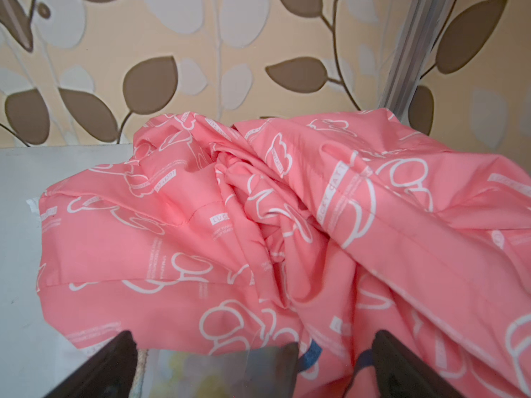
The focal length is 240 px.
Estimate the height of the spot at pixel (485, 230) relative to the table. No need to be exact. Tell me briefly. It's 10 centimeters up.
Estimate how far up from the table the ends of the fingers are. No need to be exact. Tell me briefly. I'd estimate 9 centimeters.
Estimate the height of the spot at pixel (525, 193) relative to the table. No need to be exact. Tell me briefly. Its height is 11 centimeters.
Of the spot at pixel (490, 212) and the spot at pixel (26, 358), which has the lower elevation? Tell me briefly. It's the spot at pixel (26, 358).
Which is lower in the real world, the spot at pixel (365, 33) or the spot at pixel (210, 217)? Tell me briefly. The spot at pixel (210, 217) is lower.
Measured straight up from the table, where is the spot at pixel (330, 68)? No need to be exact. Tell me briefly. It's 10 centimeters up.
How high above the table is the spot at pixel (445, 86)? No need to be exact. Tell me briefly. Its height is 9 centimeters.
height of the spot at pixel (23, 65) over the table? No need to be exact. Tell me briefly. It's 11 centimeters up.
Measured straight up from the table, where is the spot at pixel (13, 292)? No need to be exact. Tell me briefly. Its height is 0 centimeters.
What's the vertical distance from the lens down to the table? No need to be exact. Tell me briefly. It's 19 centimeters up.
